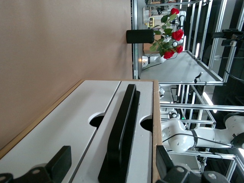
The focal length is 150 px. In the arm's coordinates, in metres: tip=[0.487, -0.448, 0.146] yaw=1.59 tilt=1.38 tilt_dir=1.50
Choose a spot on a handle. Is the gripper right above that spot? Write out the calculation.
Handle: pixel (122, 133)
Where the gripper would land: (3, 138)
Error right in the image ≈ 0.008 m
Error up in the image ≈ 0.016 m
Image right, in the arm's axes = (cos(yaw), sin(yaw)) = (cos(1.59), sin(1.59)) = (-0.019, 1.000)
Image up, in the arm's axes = (-sin(yaw), cos(yaw)) = (-1.000, -0.019)
Move = error right × image right + error up × image up = 0.008 × (-0.019, 1.000) + 0.016 × (-1.000, -0.019) = (-0.016, 0.008) m
Target = tip + move = (0.487, -0.448) + (-0.016, 0.008) = (0.471, -0.440) m
Length of the move = √((-0.016)² + 0.008²) = 0.018 m
Lined up (within 0.02 m)? 0.018 < 0.02, so yes
